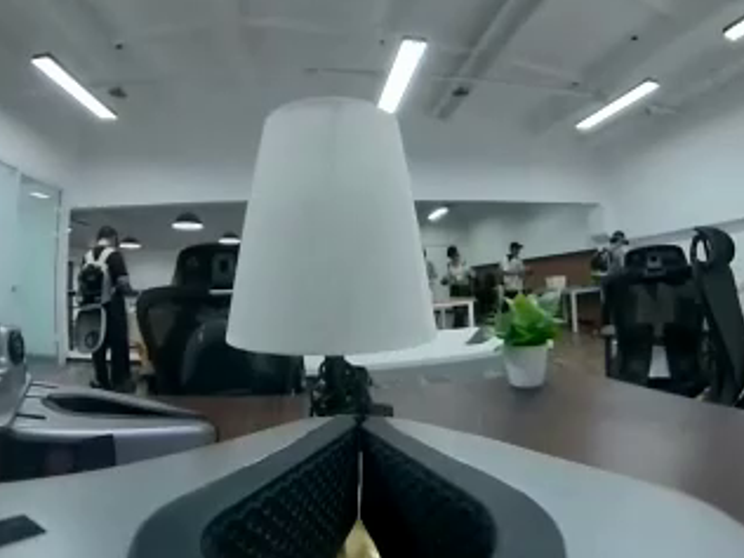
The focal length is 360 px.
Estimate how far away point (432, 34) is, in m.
3.12
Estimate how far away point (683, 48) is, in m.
2.61
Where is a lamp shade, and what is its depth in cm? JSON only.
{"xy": [330, 260], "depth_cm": 19.8}
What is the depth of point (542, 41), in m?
3.05
